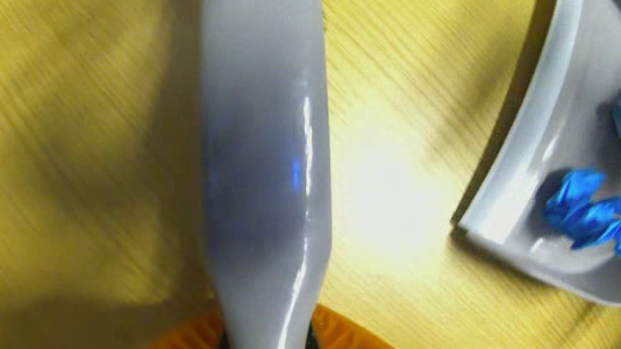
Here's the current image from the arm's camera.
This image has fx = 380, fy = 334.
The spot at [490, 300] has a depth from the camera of 19.4 cm.
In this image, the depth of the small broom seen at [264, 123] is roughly 8.8 cm.
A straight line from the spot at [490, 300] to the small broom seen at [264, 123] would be 18.9 cm long.
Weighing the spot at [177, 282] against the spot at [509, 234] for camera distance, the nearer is the spot at [177, 282].
